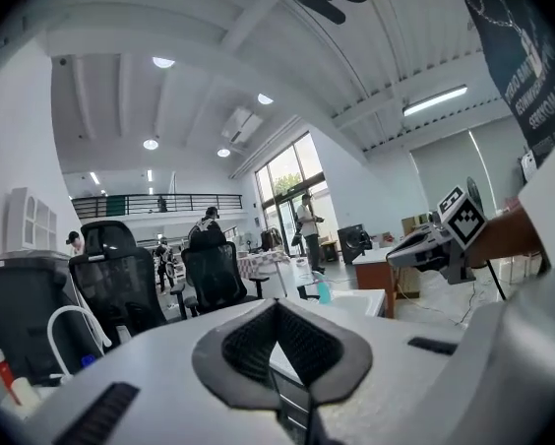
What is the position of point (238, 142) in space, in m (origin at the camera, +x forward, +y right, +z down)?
(5.797, -1.635, -3.436)

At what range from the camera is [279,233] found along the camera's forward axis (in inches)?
245.89

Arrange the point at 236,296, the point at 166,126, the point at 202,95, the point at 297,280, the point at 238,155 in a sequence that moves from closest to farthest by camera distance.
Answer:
the point at 236,296, the point at 297,280, the point at 202,95, the point at 166,126, the point at 238,155

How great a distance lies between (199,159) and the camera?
6.281 metres

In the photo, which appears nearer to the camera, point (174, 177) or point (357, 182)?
point (357, 182)

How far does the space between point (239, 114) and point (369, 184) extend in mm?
4654

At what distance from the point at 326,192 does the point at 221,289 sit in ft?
14.730

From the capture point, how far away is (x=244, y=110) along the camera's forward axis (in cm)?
425.3

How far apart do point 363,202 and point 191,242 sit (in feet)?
13.629

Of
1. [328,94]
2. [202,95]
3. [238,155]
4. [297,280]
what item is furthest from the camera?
[238,155]

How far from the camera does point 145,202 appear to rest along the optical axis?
480.7 centimetres

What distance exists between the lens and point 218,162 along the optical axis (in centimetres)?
697.2

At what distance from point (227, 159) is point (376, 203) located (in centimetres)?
697.6

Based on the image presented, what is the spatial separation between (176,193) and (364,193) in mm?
7025

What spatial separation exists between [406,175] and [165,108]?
7583 millimetres

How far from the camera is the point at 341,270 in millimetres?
3189

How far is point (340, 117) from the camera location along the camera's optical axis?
2052 millimetres

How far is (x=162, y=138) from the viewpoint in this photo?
4.803 meters

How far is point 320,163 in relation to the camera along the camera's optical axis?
4607 millimetres

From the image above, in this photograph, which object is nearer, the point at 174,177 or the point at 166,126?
the point at 166,126

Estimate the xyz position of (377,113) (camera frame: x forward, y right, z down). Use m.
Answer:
(2.057, 1.804, -1.966)

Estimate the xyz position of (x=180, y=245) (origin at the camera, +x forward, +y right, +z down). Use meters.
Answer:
(5.731, -4.225, 0.997)

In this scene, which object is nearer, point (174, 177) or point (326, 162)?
point (326, 162)
